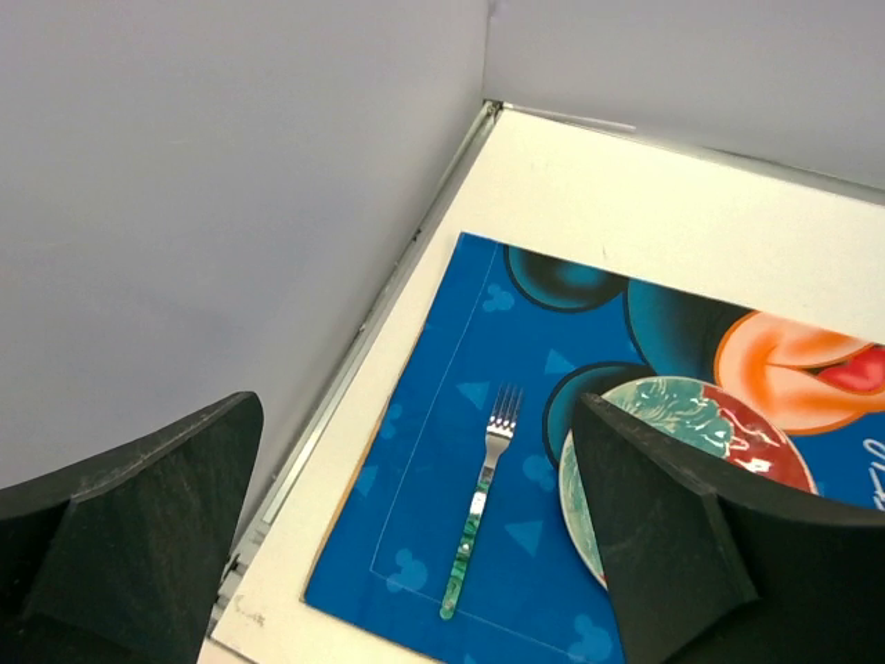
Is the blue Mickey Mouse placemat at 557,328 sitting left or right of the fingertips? Looks like right.
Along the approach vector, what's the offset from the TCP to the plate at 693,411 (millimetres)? Approximately 187 mm.
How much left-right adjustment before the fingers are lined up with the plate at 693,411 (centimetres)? Just about 24.4 cm to the right.
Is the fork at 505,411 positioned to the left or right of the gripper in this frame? Right!
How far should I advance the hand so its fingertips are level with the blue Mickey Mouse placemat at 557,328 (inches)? About 11.4 in.
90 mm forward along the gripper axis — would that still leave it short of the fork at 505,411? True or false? True.
